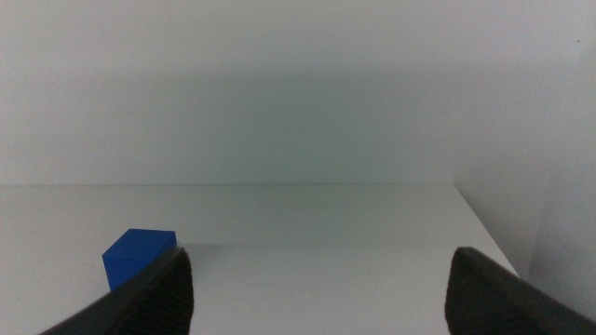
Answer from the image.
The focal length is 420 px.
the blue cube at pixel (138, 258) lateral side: Left.
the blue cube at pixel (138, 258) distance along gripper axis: 23.3 centimeters.
